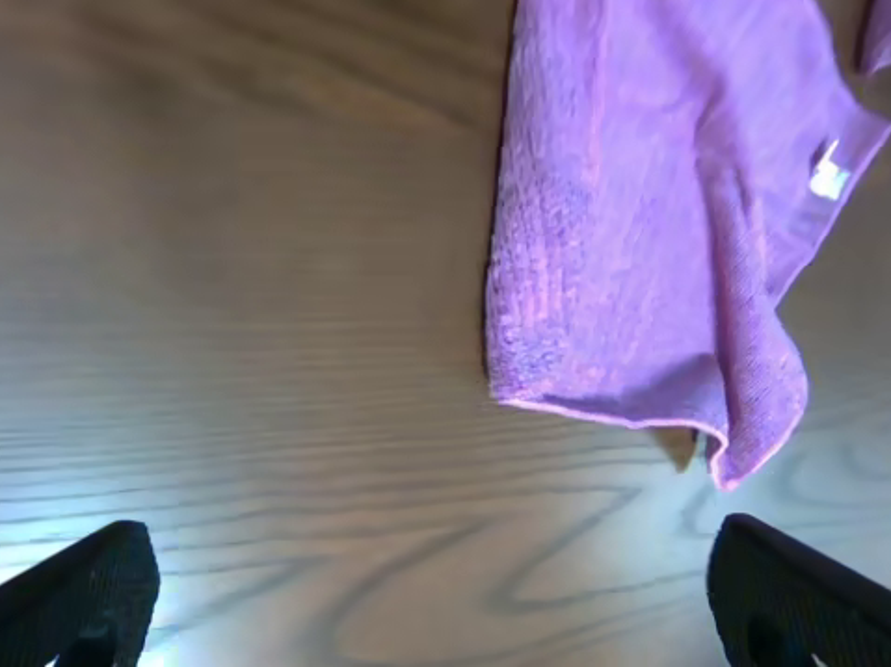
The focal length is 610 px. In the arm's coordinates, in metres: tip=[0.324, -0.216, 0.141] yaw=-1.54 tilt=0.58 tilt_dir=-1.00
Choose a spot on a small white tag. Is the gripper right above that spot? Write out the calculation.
Small white tag: at (828, 183)
Where the gripper would land: (222, 361)
Offset right in the image: about 0.354 m
Offset up in the image: about 0.079 m
Image right, in the arm's axes = (cos(yaw), sin(yaw)) = (cos(-1.54), sin(-1.54)) = (0.031, -1.000)
Image up, in the arm's axes = (-sin(yaw), cos(yaw)) = (1.000, 0.031)
Move = offset right * image right + offset up * image up = 0.354 * (0.031, -1.000) + 0.079 * (1.000, 0.031) = (0.090, -0.352) m
Target = tip + move = (0.324, -0.216) + (0.090, -0.352) = (0.414, -0.568) m
Length of the move = sqrt(0.090^2 + (-0.352)^2) = 0.363 m
Lined up (within 0.02 m)? 0.363 >= 0.02, so no
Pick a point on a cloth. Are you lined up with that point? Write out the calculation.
Cloth: at (683, 106)
Where the gripper would land: (222, 361)
Offset right in the image: about 0.228 m
Offset up in the image: about 0.112 m
Image right, in the arm's axes = (cos(yaw), sin(yaw)) = (cos(-1.54), sin(-1.54)) = (0.031, -1.000)
Image up, in the arm's axes = (-sin(yaw), cos(yaw)) = (1.000, 0.031)
Move = offset right * image right + offset up * image up = 0.228 * (0.031, -1.000) + 0.112 * (1.000, 0.031) = (0.119, -0.225) m
Target = tip + move = (0.324, -0.216) + (0.119, -0.225) = (0.443, -0.441) m
Length of the move = sqrt(0.119^2 + (-0.225)^2) = 0.255 m
Lined up (within 0.02 m)? 0.255 >= 0.02, so no
